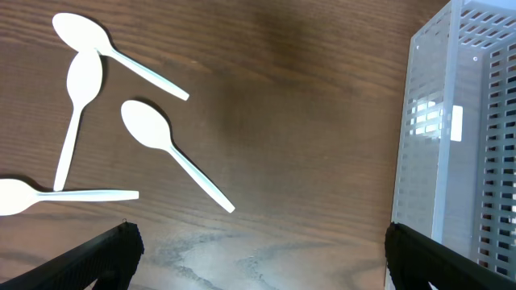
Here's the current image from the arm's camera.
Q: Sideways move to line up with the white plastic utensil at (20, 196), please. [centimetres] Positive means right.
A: -25.7
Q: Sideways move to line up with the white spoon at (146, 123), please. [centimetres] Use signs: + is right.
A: -12.9
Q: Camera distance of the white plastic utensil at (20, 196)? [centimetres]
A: 27.8
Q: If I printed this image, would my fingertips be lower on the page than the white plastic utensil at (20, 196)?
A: yes
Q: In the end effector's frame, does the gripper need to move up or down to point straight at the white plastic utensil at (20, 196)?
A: down
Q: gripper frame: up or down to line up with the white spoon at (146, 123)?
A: down
